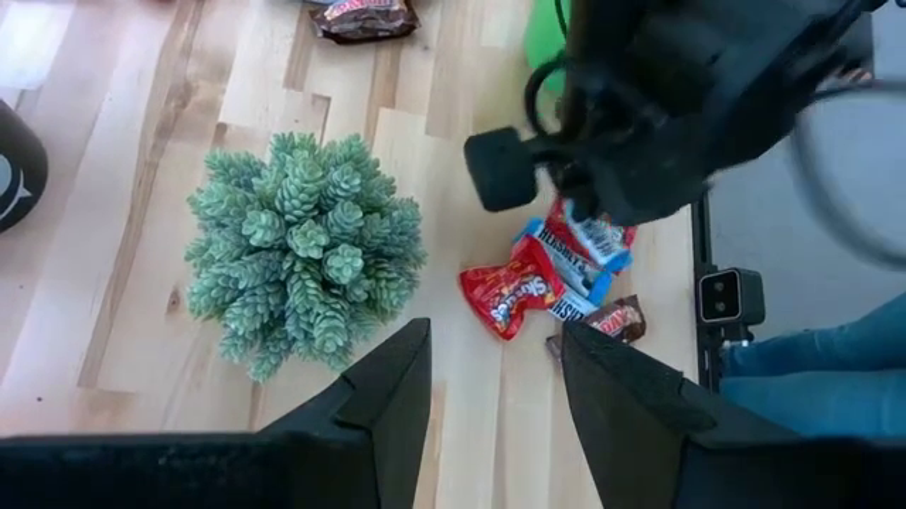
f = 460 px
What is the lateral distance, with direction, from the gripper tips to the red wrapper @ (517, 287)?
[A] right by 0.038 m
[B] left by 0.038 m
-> A
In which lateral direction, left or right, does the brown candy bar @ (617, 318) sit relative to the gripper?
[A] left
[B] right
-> B
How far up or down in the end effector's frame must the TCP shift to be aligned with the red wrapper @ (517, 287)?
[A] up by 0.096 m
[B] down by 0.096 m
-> B
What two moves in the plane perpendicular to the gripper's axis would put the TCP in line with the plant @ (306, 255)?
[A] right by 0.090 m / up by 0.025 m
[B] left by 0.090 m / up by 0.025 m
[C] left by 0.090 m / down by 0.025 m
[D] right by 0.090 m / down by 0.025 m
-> C
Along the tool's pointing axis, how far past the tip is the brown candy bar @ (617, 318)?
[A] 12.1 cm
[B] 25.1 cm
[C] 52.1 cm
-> B
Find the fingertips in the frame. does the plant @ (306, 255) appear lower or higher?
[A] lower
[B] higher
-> B
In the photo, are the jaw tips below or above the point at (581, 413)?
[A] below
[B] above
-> B
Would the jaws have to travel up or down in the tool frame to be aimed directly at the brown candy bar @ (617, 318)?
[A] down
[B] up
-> A
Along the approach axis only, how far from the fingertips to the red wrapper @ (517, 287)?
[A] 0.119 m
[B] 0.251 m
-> B
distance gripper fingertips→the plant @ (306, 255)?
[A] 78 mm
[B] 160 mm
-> B
